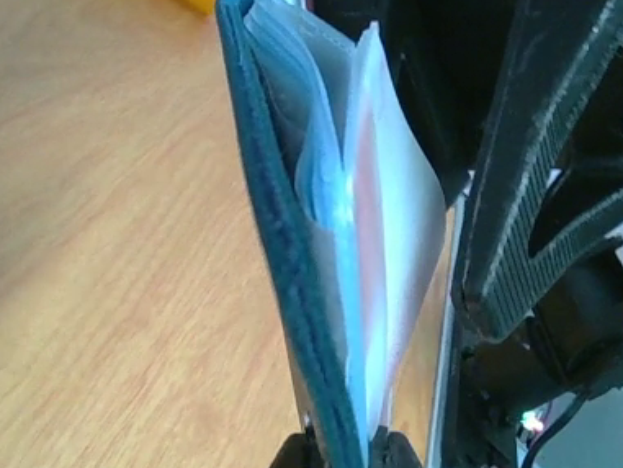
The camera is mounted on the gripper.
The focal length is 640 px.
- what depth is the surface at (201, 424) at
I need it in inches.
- About 11.5 inches.
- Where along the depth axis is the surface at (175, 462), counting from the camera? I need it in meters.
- It's 0.270 meters away.
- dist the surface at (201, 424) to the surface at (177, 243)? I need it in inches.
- About 4.0 inches apart.
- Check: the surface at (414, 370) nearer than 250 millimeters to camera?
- Nope
